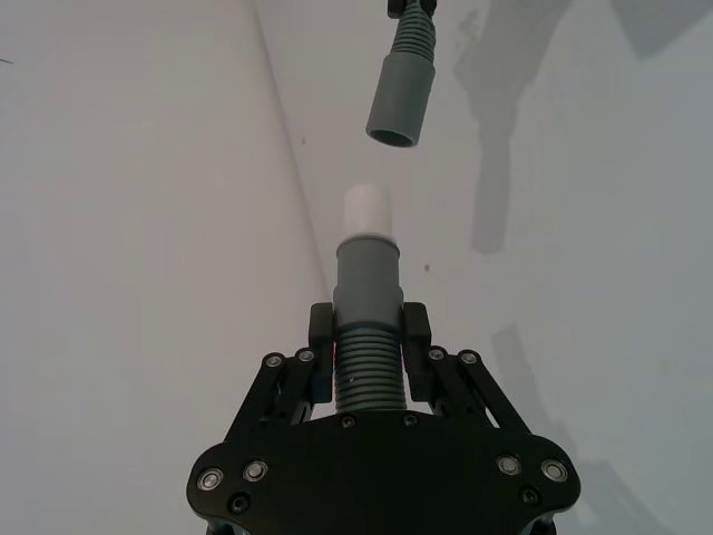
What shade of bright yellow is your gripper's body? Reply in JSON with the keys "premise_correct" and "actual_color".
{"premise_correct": false, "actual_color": "black"}
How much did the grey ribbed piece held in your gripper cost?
I can't tell its price from the photo.
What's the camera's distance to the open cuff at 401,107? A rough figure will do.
Roughly 19 cm
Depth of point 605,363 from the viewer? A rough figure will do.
Roughly 21 cm
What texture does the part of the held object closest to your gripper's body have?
It has a series of ridges or ribs running around it.
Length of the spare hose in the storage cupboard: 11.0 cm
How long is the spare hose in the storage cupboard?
The spare hose in the storage cupboard is 11.0 cm long.
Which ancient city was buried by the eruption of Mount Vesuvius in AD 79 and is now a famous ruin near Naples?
Pompeii
